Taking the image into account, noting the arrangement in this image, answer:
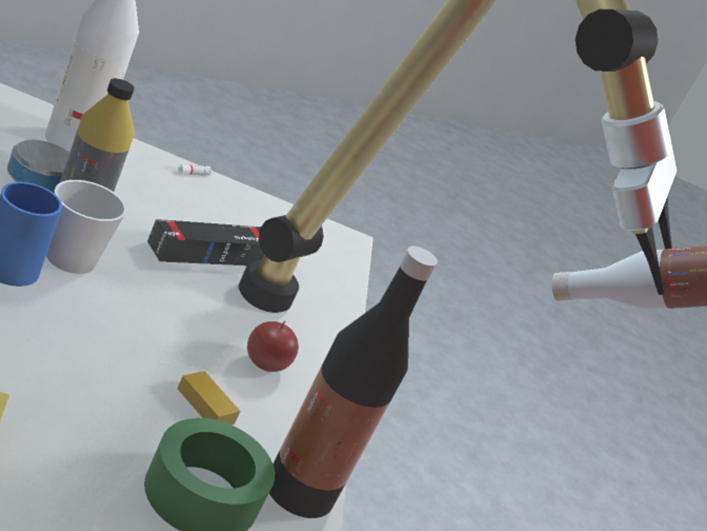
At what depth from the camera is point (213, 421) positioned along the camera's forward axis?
110.1 centimetres

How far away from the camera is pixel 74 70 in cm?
148.4

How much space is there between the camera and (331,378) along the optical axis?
3.431ft

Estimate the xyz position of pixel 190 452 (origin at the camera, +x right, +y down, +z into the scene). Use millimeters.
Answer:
(-160, 184, 1092)

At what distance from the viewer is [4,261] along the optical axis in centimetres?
121.8

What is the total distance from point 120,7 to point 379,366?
0.686 metres

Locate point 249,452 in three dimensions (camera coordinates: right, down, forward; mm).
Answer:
(-101, 183, 1085)

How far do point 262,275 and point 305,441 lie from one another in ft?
1.198

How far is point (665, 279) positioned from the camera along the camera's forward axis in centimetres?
108.0

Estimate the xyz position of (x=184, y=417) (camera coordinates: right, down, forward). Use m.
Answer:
(-0.177, 0.160, 1.166)

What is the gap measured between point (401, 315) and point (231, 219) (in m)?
0.600

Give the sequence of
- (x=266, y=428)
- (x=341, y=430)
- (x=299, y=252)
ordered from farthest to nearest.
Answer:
(x=299, y=252), (x=266, y=428), (x=341, y=430)

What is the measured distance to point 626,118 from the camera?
40.25 inches

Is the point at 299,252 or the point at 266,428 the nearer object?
the point at 266,428

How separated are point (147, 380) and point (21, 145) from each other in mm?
417

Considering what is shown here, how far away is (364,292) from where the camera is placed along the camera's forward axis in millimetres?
1551

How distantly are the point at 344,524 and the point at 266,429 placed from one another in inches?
57.84

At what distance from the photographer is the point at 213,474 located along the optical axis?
3.644ft

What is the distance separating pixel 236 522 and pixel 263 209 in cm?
68.4

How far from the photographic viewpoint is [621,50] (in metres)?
0.980

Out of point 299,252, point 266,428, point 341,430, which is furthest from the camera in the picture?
point 299,252

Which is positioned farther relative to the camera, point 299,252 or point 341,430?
point 299,252
